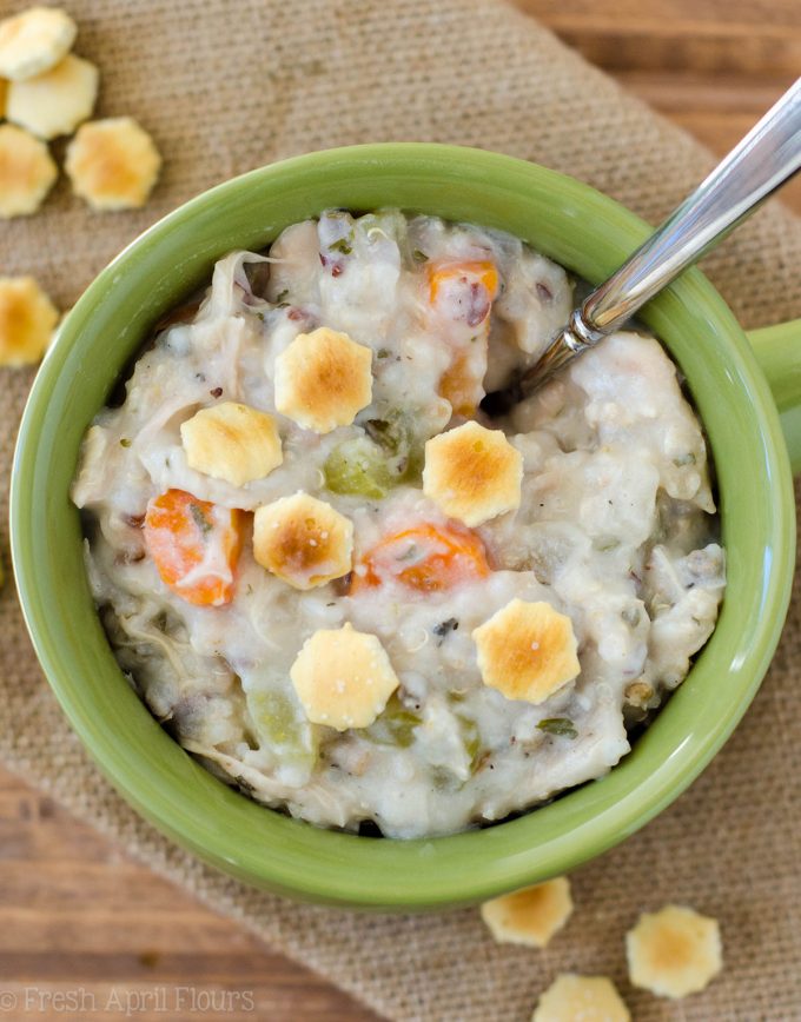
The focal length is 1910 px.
Measure longest side of the celery piece located at [283, 728]. In inches, please. Answer: 0.6 inches.
Estimate how far the celery piece located at [283, 728] lies from the carrot slice located at [467, 326] in the physical scene. In inches, please. Answer: 2.9 inches.
Range to the carrot slice located at [467, 326]? In inches, please. Answer: 12.5 inches.
What is the longest dimension of the carrot slice located at [467, 326]? In inches, please. Answer: 1.0 inches.
